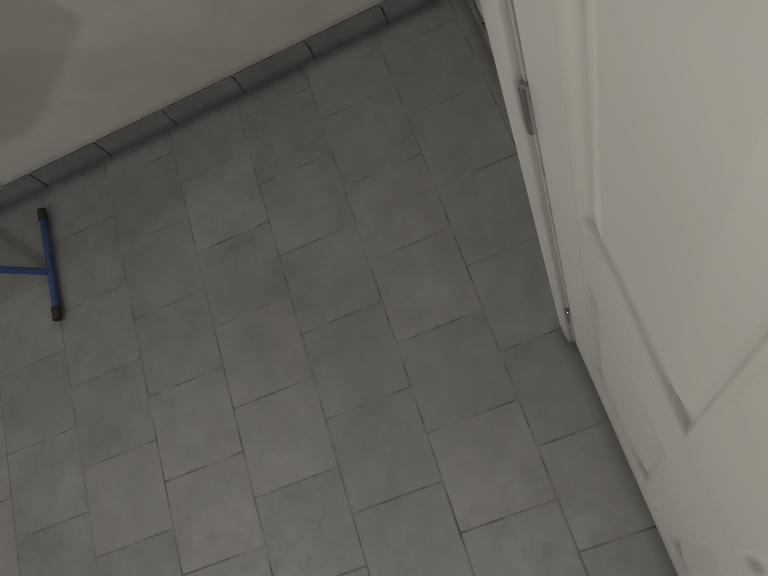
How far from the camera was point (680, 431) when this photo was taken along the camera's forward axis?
64.5cm

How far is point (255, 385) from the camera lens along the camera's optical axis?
74.26 inches

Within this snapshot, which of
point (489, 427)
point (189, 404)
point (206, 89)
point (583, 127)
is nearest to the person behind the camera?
point (583, 127)

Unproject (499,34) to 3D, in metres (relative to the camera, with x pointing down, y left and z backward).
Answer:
(-0.221, -0.101, -0.633)

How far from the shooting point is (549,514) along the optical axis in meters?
1.59

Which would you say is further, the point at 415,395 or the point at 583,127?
the point at 415,395

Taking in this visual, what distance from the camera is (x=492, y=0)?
0.59 metres

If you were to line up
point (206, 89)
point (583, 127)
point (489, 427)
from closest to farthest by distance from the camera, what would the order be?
point (583, 127) < point (489, 427) < point (206, 89)

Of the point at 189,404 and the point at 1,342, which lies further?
the point at 1,342

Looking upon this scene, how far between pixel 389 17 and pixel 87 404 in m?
1.38

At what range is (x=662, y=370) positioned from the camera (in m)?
0.66

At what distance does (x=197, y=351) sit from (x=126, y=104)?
0.75 metres

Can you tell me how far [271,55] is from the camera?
2088 mm

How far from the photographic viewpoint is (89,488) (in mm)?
1935

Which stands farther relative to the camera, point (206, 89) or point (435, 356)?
point (206, 89)

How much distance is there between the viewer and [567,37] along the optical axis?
454 millimetres

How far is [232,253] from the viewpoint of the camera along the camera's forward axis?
6.647ft

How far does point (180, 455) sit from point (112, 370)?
1.101 ft

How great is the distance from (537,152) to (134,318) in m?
1.53

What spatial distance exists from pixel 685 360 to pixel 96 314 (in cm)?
189.3

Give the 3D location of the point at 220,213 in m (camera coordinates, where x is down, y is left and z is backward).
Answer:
(-0.213, 0.467, -2.078)

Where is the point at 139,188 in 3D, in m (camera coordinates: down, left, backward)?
(-0.299, 0.736, -2.189)

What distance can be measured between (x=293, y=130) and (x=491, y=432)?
1023mm
